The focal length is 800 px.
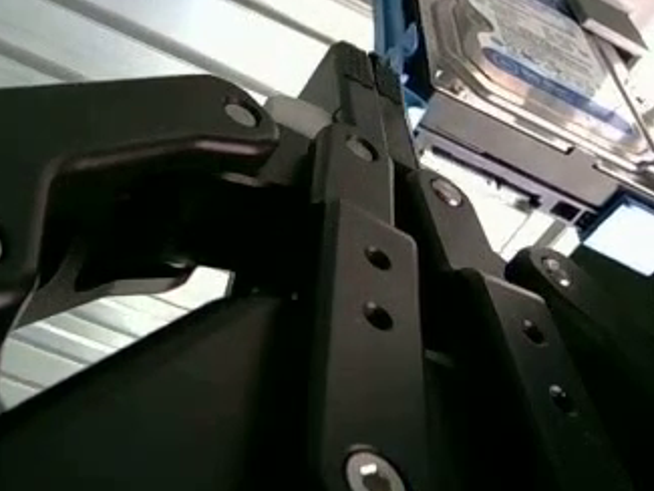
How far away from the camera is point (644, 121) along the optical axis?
274 millimetres

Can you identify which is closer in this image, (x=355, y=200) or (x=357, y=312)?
(x=357, y=312)

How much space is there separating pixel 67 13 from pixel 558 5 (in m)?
0.226

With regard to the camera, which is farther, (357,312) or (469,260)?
(469,260)

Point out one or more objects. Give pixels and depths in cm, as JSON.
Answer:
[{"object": "disk", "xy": [530, 43], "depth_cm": 27.5}]

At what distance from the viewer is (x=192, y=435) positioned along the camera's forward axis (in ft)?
0.237

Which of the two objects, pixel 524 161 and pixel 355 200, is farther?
pixel 524 161

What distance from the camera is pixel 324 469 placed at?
0.066 meters

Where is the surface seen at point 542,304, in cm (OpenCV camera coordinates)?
(2.8, 0.8, 10.6)

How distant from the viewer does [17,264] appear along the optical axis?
2.86 inches

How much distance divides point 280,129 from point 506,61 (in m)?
0.143

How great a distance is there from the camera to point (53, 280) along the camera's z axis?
0.313ft

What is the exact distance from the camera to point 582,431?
0.281 ft

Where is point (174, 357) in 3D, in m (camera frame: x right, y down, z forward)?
(-0.015, 0.011, 0.079)

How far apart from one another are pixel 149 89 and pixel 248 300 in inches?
1.37

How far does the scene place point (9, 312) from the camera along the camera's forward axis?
72 mm

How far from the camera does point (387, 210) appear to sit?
0.117m

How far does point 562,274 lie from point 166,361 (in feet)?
0.225
